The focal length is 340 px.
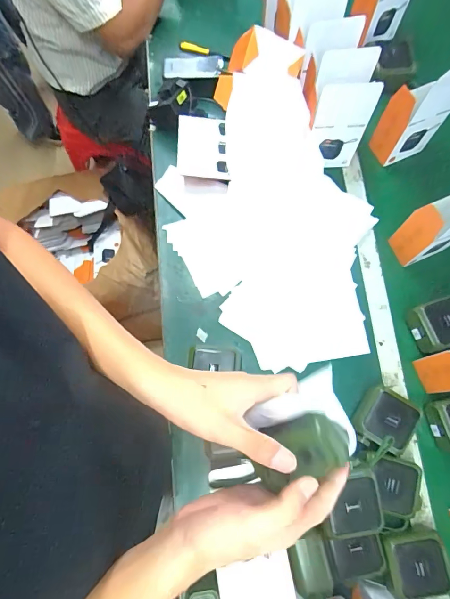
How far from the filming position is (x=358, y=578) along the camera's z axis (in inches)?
18.35

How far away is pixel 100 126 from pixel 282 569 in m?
1.214

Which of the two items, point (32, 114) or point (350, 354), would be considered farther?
point (32, 114)

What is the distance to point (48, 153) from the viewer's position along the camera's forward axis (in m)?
1.748

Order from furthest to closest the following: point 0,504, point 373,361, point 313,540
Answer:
point 373,361
point 313,540
point 0,504

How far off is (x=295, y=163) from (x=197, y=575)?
670 millimetres

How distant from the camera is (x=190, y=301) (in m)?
0.660

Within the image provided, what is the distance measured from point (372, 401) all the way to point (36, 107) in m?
1.733

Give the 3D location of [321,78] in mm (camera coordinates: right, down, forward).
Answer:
(167, -370, 629)

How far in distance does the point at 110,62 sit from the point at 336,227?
2.562 ft

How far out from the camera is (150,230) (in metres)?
1.132

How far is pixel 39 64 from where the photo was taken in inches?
41.15

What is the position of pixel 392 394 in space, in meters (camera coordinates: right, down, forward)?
(0.282, 0.163, 0.547)

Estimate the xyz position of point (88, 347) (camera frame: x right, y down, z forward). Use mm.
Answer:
(-120, 45, 298)

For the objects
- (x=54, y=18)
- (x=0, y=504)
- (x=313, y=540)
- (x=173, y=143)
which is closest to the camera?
(x=0, y=504)

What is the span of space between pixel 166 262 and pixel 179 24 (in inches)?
27.18

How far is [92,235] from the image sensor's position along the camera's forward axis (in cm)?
123.7

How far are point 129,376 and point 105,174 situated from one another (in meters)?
1.004

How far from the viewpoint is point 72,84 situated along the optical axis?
42.24 inches

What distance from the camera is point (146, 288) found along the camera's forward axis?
113.9cm

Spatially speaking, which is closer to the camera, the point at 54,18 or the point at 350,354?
the point at 350,354

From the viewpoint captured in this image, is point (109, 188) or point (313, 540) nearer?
point (313, 540)

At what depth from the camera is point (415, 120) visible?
0.654 metres
